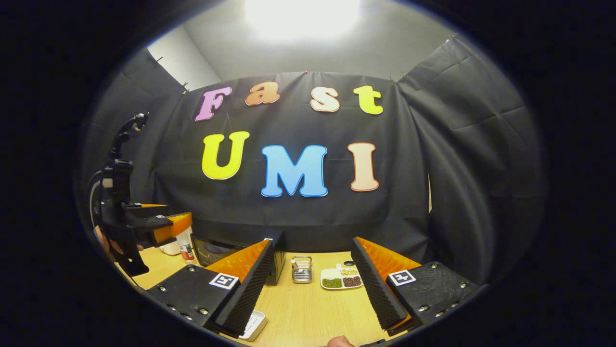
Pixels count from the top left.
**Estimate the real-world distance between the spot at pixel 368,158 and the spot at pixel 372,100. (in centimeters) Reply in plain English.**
The spot at pixel 368,158 and the spot at pixel 372,100 sit about 45.5 centimeters from each other.

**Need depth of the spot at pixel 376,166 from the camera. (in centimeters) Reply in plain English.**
Seen from the camera, the spot at pixel 376,166 lies at a depth of 77.2 centimeters.

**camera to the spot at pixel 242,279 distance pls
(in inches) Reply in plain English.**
Along the camera's viewing axis, the spot at pixel 242,279 is 2.8 inches out.

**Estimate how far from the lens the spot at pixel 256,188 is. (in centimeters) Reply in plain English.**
Seen from the camera, the spot at pixel 256,188 lies at a depth of 77.4 centimeters.

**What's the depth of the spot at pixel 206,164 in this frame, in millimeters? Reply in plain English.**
Seen from the camera, the spot at pixel 206,164 lies at a depth of 776 millimeters.

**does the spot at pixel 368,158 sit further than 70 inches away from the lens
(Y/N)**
N

